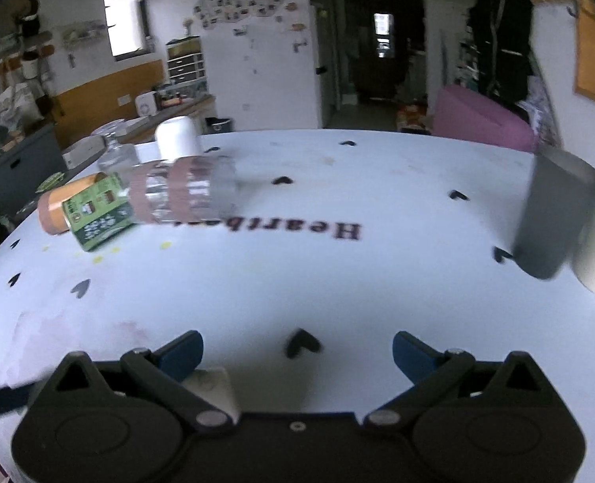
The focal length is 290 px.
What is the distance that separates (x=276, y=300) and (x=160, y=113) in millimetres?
2539

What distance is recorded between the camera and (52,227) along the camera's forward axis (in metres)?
0.327

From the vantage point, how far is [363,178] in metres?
0.371

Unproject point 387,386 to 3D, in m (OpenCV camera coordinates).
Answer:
(0.055, 0.088, 0.159)

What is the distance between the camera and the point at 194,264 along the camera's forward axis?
26.6 centimetres

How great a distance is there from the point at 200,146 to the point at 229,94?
8.789 feet

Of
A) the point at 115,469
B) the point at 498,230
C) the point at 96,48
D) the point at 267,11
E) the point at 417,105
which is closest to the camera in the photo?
the point at 115,469

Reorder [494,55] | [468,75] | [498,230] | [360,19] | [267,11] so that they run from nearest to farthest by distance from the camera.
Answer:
1. [498,230]
2. [494,55]
3. [468,75]
4. [267,11]
5. [360,19]

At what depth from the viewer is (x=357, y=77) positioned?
12.355 feet

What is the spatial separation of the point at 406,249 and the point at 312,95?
103.02 inches

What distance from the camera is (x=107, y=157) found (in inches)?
14.62

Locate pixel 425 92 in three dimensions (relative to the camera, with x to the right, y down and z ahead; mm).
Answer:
(1336, -1600, 2622)

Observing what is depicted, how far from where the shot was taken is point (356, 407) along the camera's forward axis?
15.1 centimetres

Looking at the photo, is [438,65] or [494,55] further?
[438,65]

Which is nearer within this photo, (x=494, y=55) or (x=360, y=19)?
(x=494, y=55)

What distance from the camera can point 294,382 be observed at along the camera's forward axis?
168 millimetres

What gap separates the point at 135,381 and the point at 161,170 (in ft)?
0.867

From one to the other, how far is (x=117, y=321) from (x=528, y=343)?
338 mm

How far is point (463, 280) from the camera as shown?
218mm

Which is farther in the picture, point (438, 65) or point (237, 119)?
point (237, 119)

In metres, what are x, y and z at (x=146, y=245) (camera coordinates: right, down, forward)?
(-0.170, 0.002, 0.300)

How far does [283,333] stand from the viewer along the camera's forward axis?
19.9 centimetres

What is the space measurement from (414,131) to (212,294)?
8.550ft
